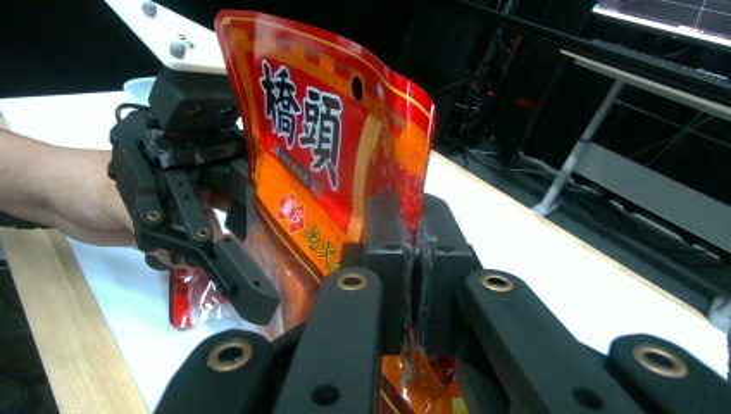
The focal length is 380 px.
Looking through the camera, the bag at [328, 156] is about 0.129 m away.
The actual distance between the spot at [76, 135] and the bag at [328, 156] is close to 0.497 m.
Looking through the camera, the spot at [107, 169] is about 0.227 m away.
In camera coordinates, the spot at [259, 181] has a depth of 0.165 m.
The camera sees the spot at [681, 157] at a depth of 1.563 m.
